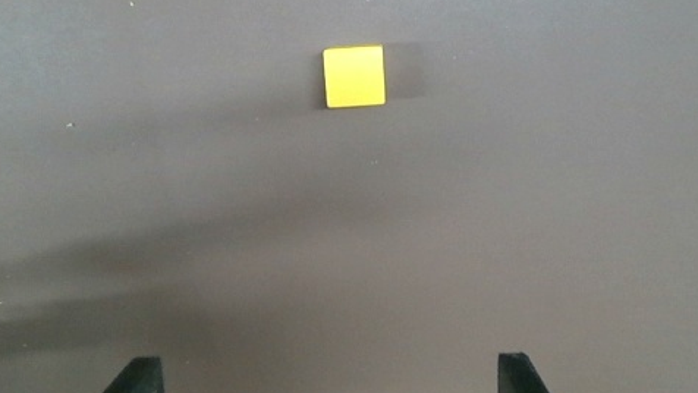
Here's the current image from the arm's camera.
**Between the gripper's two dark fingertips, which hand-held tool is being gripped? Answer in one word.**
None

**Determine if the end effector, advanced 15 centimetres along its pointing direction, would still be short of the block at (x=354, y=76).**
yes

**Move the end effector until it points at the block at (x=354, y=76) — how far in each direction, sideways and vertical? I need it in centimeters.**
right 0 centimetres, then up 9 centimetres

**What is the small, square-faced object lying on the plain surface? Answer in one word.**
Block

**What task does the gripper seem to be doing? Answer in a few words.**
Reaching to pick something up

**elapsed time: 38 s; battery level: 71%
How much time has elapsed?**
38 seconds have elapsed.

